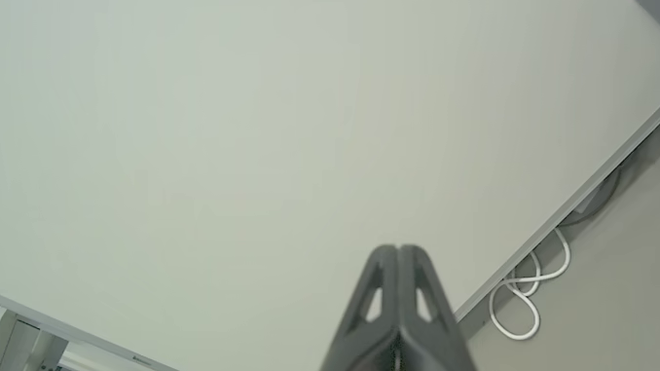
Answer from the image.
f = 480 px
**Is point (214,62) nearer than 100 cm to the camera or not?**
yes

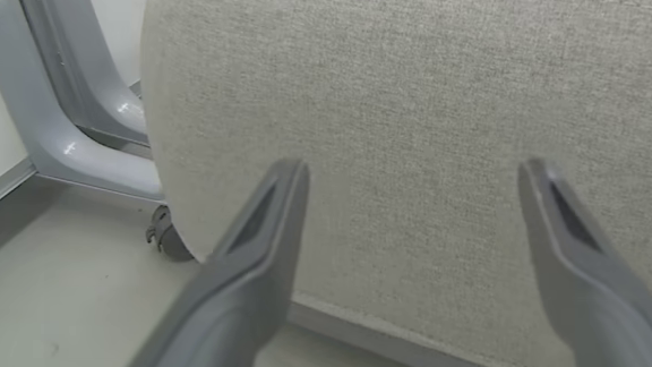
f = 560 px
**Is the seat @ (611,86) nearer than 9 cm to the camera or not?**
no

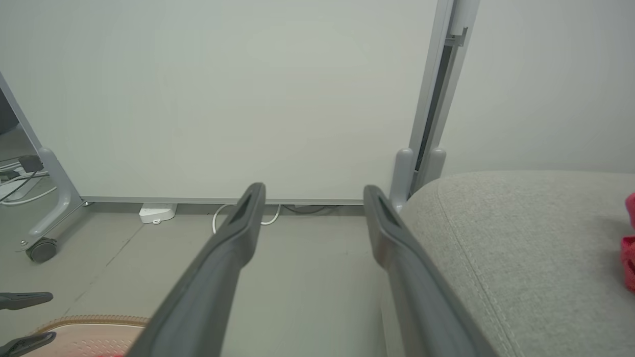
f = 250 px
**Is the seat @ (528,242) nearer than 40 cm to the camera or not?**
yes

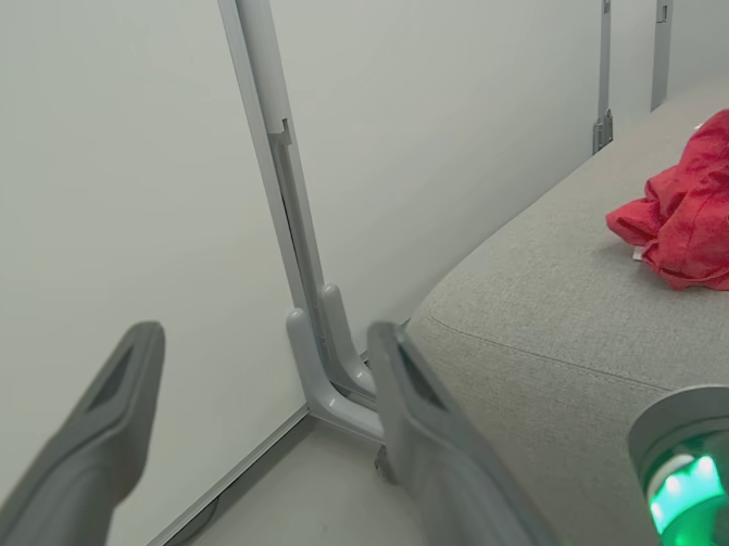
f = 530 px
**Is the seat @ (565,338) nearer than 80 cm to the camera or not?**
yes

